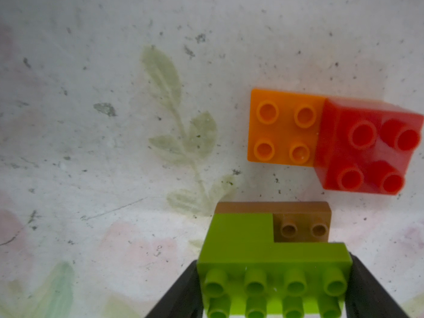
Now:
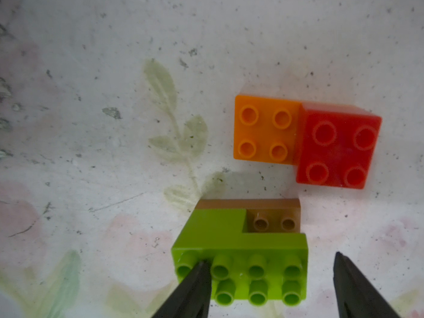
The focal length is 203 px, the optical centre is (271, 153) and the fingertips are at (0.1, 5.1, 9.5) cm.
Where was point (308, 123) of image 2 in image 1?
[343, 123]
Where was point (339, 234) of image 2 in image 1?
[356, 237]
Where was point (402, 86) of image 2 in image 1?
out of view
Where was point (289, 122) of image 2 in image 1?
[313, 121]
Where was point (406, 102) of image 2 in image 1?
out of view
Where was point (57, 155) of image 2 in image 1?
[42, 158]
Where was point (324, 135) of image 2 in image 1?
[362, 136]
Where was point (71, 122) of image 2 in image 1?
[57, 119]
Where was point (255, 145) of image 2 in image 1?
[273, 146]
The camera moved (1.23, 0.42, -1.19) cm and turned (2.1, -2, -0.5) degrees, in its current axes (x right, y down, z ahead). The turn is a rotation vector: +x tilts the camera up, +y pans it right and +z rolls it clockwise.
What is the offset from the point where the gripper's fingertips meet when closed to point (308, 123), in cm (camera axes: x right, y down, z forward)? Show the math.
Same point in image 1: (343, 123)
Lens distortion: small
With the camera's turn undone = (343, 123) rotated by (-2.1, 2, 0.5) degrees = (351, 131)
Shift in x = 351 - 308 = 43 px
Pixels from centre = 351 - 271 = 80 px
Depth = (focal length * move right - pixels from centre * move ahead) / shift = (203 * 1.23 - 80 * (-1.19)) / 43 = (249.69 - (-95.2)) / 43 = 344.89 / 43 = 8.0 cm
Right of the camera = (x - centre x) * depth / focal length = (308 - 271) * 8.0 / 203 = 1.5 cm
Down from the camera = (y - centre y) * depth / focal length = (123 - 153) * 8.0 / 203 = -1.2 cm
Offset = (right, down, depth) - fingertips = (1.5, -1.2, 8.0) - (0.1, 5.1, 9.5) = (1.4, -6.3, -1.5) cm
Would closing now pinch that exact spot? no
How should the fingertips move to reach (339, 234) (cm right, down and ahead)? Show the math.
Same point in image 1: (356, 237)
Lens distortion: small
With the camera's turn undone = (356, 237) rotated by (-2.1, 2, 0.5) degrees = (365, 248)
Shift in x = 365 - 339 = 26 px
Pixels from centre = 365 - 271 = 94 px
Depth = (focal length * move right - pixels from centre * move ahead) / shift = (203 * 1.23 - 94 * (-1.19)) / 26 = (249.69 - (-111.86)) / 26 = 361.55 / 26 = 13.9 cm
Right of the camera ~ 4.7 cm
Down from the camera ~ 5.2 cm
Offset = (right, down, depth) - fingertips = (4.7, 5.2, 13.9) - (0.1, 5.1, 9.5) = (4.6, 0.1, 4.4) cm
Would closing now pinch that exact spot? no
